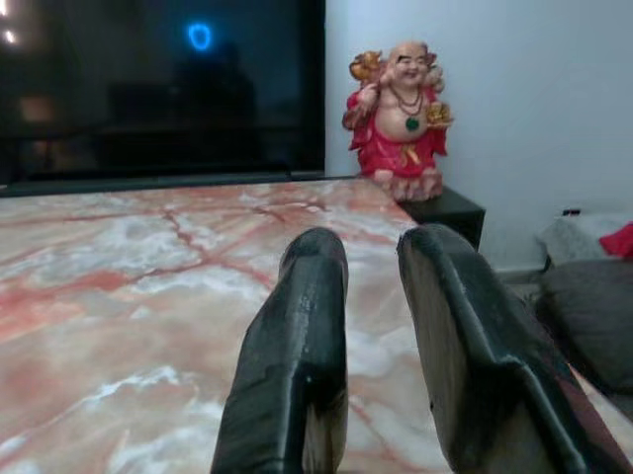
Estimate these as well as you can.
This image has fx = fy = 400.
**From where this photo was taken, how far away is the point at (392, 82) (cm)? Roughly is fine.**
Somewhere near 114 cm.

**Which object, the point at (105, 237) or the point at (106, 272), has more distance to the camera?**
I'd go with the point at (105, 237).

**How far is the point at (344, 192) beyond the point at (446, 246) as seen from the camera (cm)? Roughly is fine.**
It's 67 cm farther away.

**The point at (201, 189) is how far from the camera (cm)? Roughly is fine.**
The point at (201, 189) sits about 78 cm away.

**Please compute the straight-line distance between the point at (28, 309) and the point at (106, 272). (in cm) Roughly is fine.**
Roughly 9 cm.

